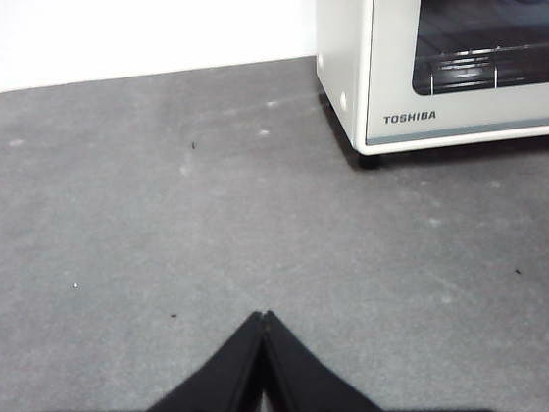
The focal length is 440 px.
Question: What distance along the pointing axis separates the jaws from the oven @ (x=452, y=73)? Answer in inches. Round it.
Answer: 10 in

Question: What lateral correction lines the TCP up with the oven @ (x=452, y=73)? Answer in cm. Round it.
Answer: right: 14 cm

